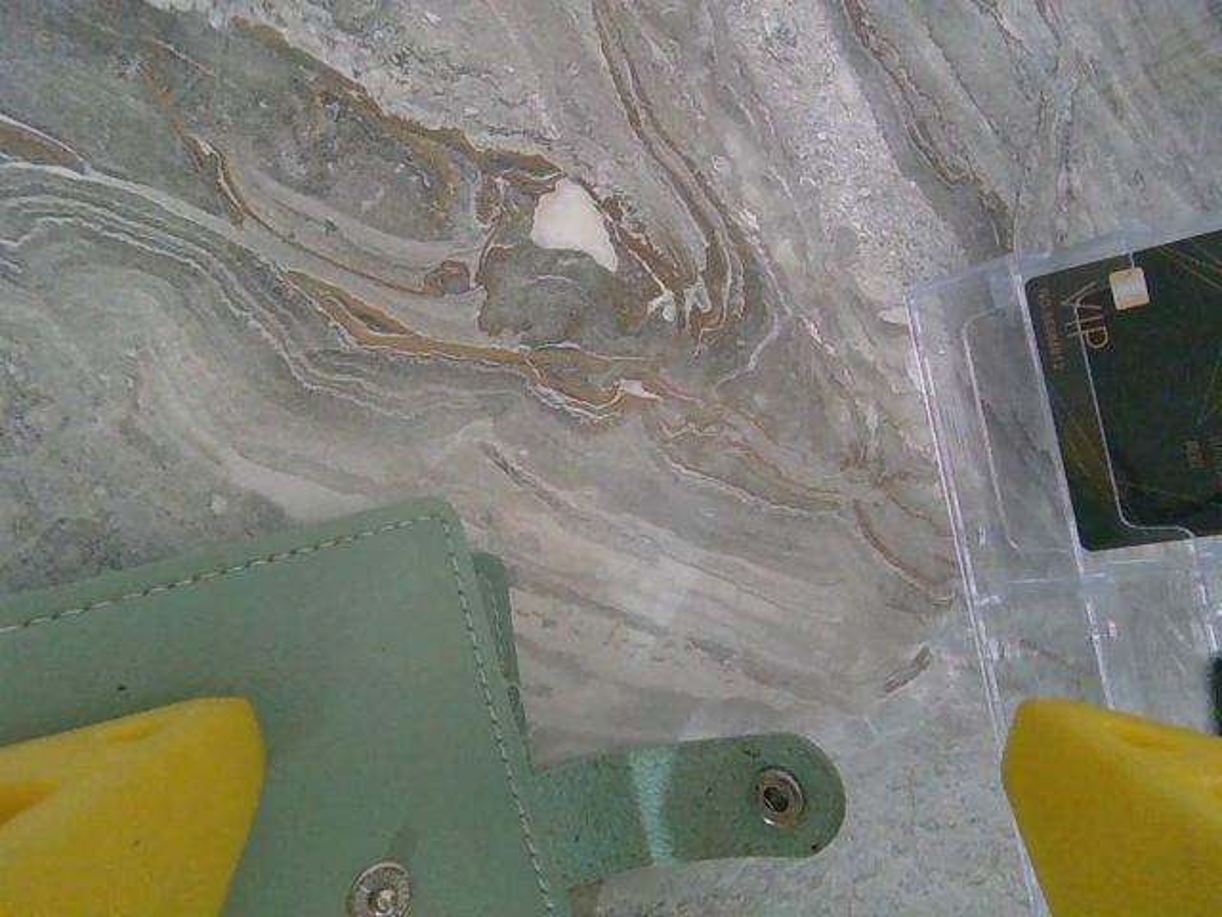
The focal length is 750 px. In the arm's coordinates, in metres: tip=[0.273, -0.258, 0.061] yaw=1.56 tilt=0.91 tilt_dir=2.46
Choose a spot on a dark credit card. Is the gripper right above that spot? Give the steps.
Dark credit card: pixel (1127, 325)
Where the gripper would land: (514, 720)
Offset right in the image ≈ 0.174 m
Offset up in the image ≈ 0.097 m
Image right, in the arm's axes = (cos(yaw), sin(yaw)) = (cos(1.56), sin(1.56)) = (0.011, 1.000)
Image up, in the arm's axes = (-sin(yaw), cos(yaw)) = (-1.000, 0.011)
Move = offset right × image right + offset up × image up = 0.174 × (0.011, 1.000) + 0.097 × (-1.000, 0.011) = (-0.095, 0.175) m
New position = tip + move = (0.273, -0.258) + (-0.095, 0.175) = (0.178, -0.083) m
Distance to move = √((-0.095)² + 0.175²) = 0.199 m
Lined up (within 0.02 m)? 0.199 ≥ 0.02, so no
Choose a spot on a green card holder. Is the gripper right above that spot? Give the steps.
Green card holder: pixel (363, 629)
Where the gripper would land: (514, 720)
Offset right in the image ≈ -0.023 m
Offset up in the image ≈ 0.014 m
Image right, in the arm's axes = (cos(yaw), sin(yaw)) = (cos(1.56), sin(1.56)) = (0.011, 1.000)
Image up, in the arm's axes = (-sin(yaw), cos(yaw)) = (-1.000, 0.011)
Move = offset right × image right + offset up × image up = -0.023 × (0.011, 1.000) + 0.014 × (-1.000, 0.011) = (-0.014, -0.023) m
New position = tip + move = (0.273, -0.258) + (-0.014, -0.023) = (0.259, -0.281) m
Distance to move = √((-0.014)² + (-0.023)²) = 0.027 m
Lined up (within 0.02 m)? 0.027 ≥ 0.02, so no
